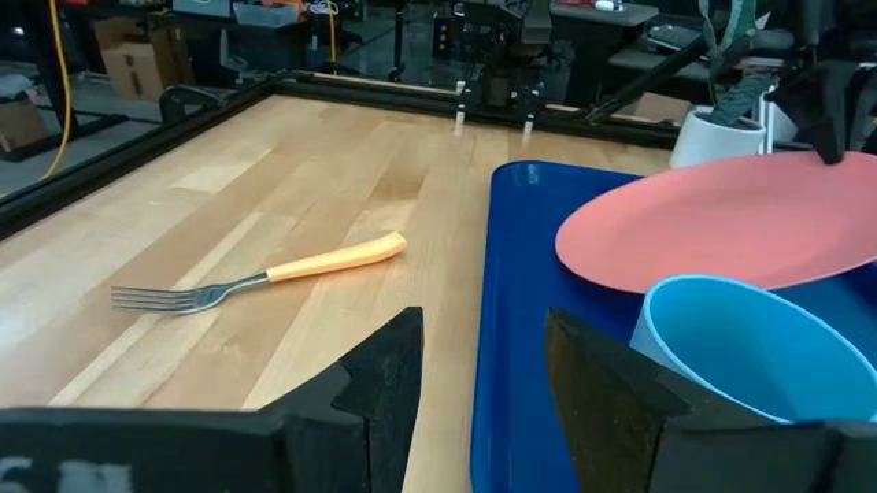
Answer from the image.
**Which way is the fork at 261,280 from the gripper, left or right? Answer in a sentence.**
To grasp the fork at 261,280, the jaws have to slide left.

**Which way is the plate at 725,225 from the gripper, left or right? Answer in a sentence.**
To grasp the plate at 725,225, the jaws have to slide right.

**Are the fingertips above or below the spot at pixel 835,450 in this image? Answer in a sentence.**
In the image, the fingertips are above the spot at pixel 835,450.

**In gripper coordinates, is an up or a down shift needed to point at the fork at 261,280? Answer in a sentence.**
In the gripper's frame, the vertical direction toward the fork at 261,280 is down.

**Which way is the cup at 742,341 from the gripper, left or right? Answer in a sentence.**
To grasp the cup at 742,341, the jaws have to slide right.

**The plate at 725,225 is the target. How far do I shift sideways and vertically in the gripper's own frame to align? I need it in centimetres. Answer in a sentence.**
In the gripper's frame, pointing the fingers straight at the plate at 725,225 calls for a shift of 21.5 cm right and 4.5 cm down.

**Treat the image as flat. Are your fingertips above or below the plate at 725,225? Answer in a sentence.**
The fingertips appear below the plate at 725,225 in the image.

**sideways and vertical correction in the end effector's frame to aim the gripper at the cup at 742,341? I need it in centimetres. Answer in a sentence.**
Aligning the claw with the cup at 742,341 in the gripper frame takes 12.5 cm right and 5.1 cm down.

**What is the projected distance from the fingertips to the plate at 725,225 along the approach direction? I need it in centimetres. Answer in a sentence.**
The along-axis distance from the fingertips to the plate at 725,225 works out to 24.1 cm.

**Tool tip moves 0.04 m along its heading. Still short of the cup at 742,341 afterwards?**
Yes.

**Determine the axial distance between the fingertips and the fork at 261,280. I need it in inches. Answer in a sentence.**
The fork at 261,280 lies ahead of the gripper tips, along the gripper axis, by 7.6 in.

